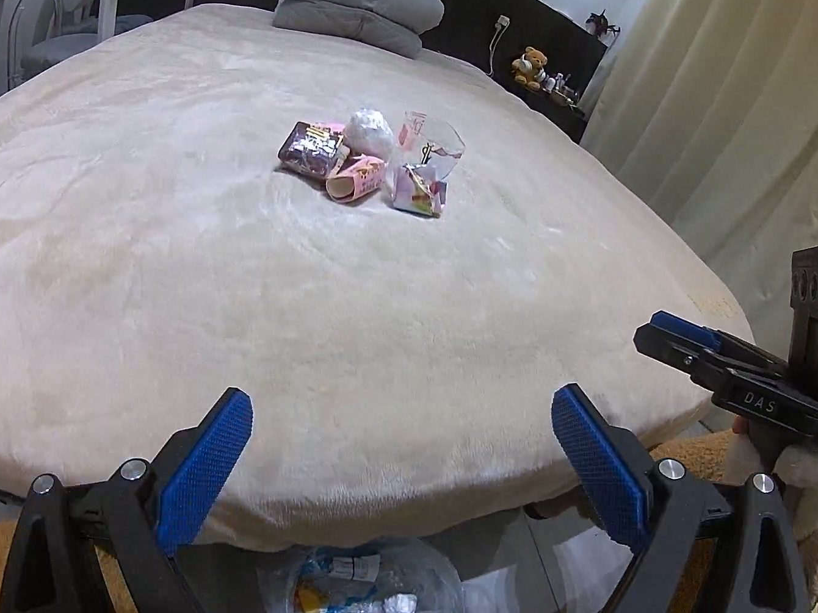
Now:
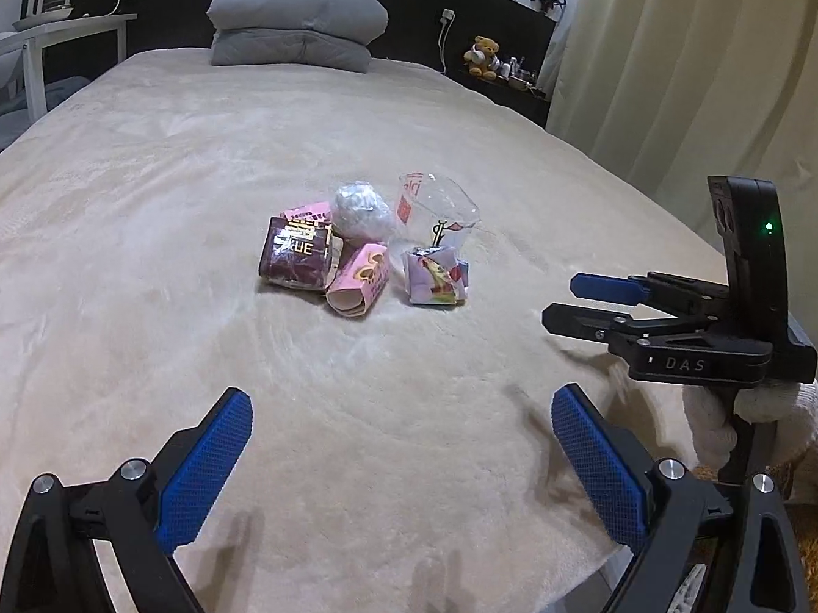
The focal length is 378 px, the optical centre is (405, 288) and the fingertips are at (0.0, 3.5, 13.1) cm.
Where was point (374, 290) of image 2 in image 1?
[365, 186]
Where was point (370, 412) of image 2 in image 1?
[335, 254]
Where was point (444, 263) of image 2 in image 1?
[426, 177]
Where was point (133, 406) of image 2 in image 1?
[155, 208]
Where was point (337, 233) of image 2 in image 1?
[346, 143]
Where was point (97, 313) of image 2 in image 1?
[146, 156]
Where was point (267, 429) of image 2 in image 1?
[250, 239]
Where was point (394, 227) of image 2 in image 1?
[393, 147]
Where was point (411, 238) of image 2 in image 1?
[405, 159]
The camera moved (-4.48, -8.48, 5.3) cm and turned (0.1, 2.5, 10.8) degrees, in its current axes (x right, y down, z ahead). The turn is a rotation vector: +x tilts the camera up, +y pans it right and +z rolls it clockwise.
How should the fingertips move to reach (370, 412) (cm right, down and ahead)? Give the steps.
Same point in image 1: (335, 254)
Lens distortion: small
Without the rotation = (335, 254) rotated by (-0.1, -2.5, -10.8) degrees = (313, 270)
Disparity in y = 270 - 412 = -142 px
Pixels from centre = 270 - 288 = -18 px
Depth = (focal length * move down - pixels from centre * move ahead) / disparity = (378 * (-8.48) - (-18) * 5.3) / (-142) = (-3205.44 - (-95.4)) / (-142) = -3110.04 / (-142) = 21.9 cm
Right of the camera: about -2.1 cm
Down from the camera: about 7.5 cm
Offset = (right, down, depth) - fingertips = (-2.1, 7.5, 21.9) - (0.0, 3.5, 13.1) = (-2.1, 4.0, 8.8) cm
Between the fingers? no
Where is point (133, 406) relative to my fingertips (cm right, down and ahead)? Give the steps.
Same point in image 1: (155, 208)
Lens distortion: too large to triangulate
Estimated depth: about 15.8 cm
Right of the camera: about -14.7 cm
Down from the camera: about 6.4 cm
Offset = (right, down, depth) - fingertips = (-14.7, 6.4, 15.8) - (0.0, 3.5, 13.1) = (-14.7, 2.9, 2.7) cm
Between the fingers? no
